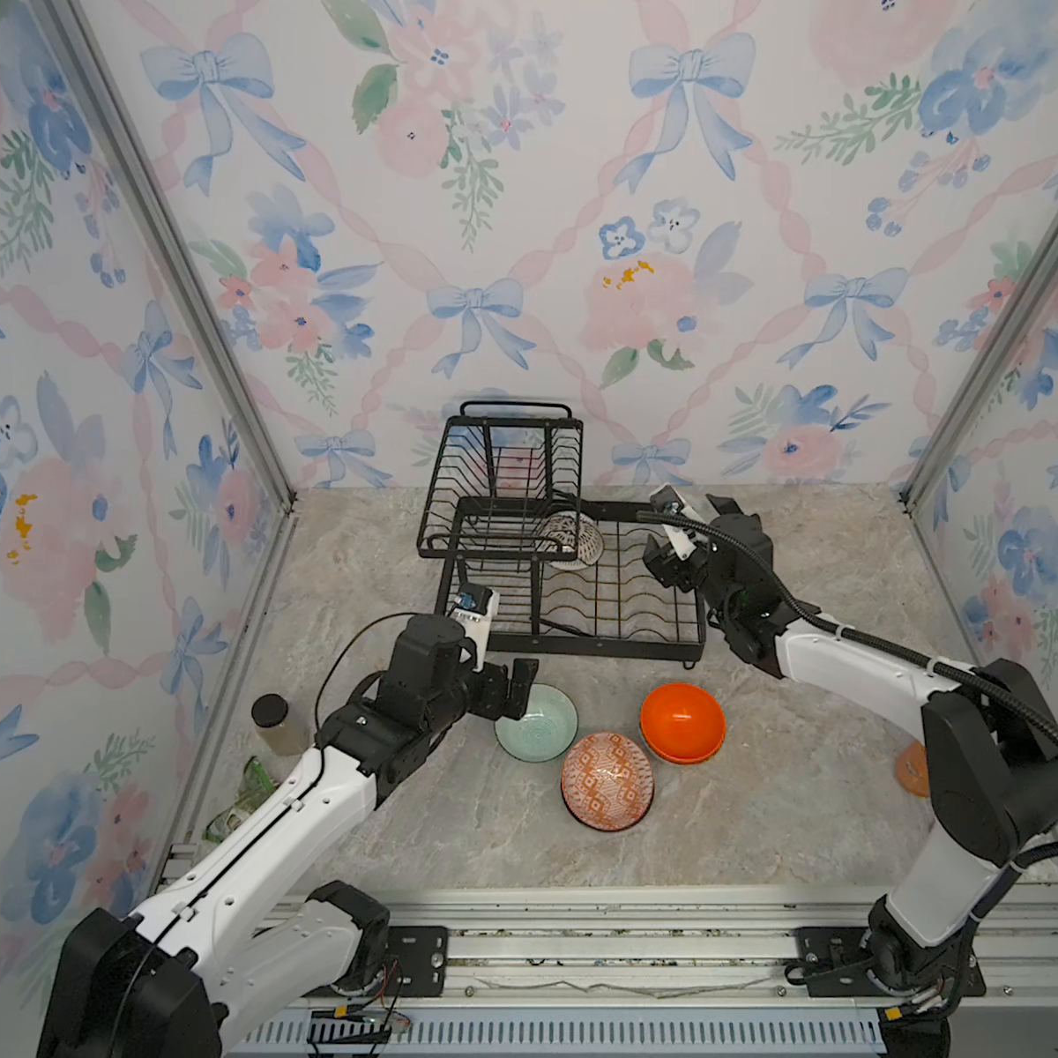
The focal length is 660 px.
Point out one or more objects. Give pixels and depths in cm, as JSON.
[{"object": "pale green ceramic bowl", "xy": [548, 729], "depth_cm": 92.3}, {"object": "orange plastic bowl", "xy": [683, 725], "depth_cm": 89.5}, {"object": "red patterned ceramic bowl", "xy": [607, 778], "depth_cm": 86.7}]
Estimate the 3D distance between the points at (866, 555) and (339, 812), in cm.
97.1
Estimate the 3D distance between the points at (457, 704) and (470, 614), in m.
0.096
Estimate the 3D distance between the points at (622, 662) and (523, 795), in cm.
24.7
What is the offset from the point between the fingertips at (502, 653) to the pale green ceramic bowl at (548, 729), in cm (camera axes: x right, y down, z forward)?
5.5, 12.0, 10.1
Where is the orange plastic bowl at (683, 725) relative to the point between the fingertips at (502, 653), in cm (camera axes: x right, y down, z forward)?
23.9, 10.7, 7.2
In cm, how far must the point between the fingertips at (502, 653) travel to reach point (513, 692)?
9.6
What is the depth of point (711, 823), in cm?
85.9
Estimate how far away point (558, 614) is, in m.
1.055
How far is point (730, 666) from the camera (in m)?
1.005
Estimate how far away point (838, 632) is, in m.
0.613
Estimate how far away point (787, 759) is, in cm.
91.4
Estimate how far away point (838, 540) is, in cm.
117.2
